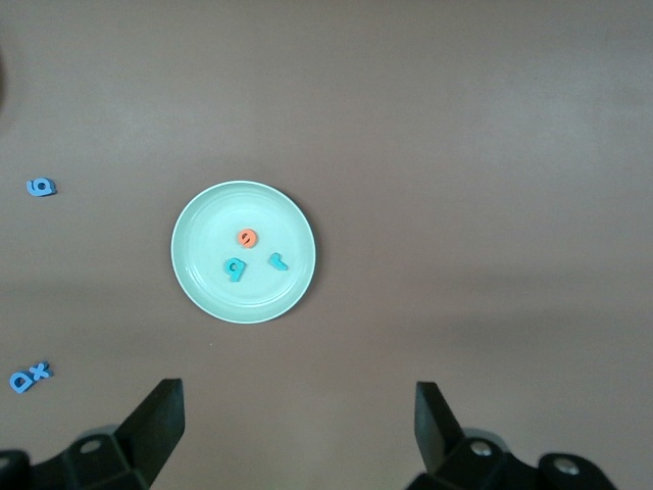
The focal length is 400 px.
distance camera pixel <403, 302>
[inches] Just the number. 22.6
What's the distance to pixel <270, 315> from the camera position (inches)? Just the number. 21.9
Estimate the distance between the camera and pixel <100, 287>. [inches] Just the number. 22.7
Please report the distance between the lens and pixel <613, 137>. [inches] Just the number. 21.0
Estimate the camera's range to pixel <28, 90>. [inches] Just the number. 21.0
distance pixel <454, 228> and pixel <270, 315>
[inches] Just the number. 11.3
